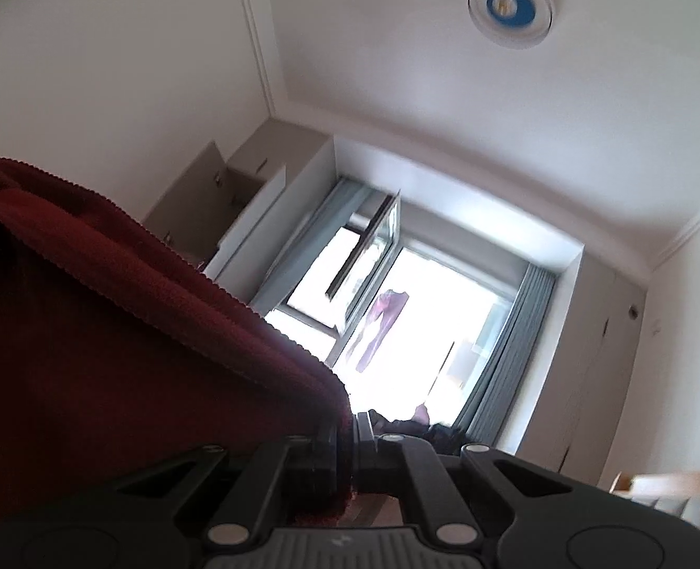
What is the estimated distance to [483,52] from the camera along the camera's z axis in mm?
1709

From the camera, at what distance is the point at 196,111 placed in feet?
6.79

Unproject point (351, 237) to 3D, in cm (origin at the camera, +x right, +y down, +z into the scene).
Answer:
(0.9, -35.8, 296.9)

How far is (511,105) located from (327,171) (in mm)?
1415

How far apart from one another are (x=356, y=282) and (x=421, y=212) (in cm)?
78.9

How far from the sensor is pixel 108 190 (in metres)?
1.74

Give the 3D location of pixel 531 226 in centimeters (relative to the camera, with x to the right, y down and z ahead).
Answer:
(118.6, -40.5, 234.0)

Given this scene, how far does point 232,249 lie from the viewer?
2114 mm

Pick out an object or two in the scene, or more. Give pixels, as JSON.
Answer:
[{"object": "garment", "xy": [76, 331]}]

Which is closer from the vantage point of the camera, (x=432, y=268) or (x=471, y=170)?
(x=471, y=170)

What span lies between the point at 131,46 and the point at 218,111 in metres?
0.85

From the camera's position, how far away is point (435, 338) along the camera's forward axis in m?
2.70

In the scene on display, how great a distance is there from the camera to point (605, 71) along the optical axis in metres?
1.38

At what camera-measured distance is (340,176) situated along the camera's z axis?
301.4cm

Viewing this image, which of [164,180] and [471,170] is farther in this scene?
[471,170]

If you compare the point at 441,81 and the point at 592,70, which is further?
the point at 441,81

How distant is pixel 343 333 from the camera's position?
8.569ft

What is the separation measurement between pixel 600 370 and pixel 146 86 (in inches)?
114.90
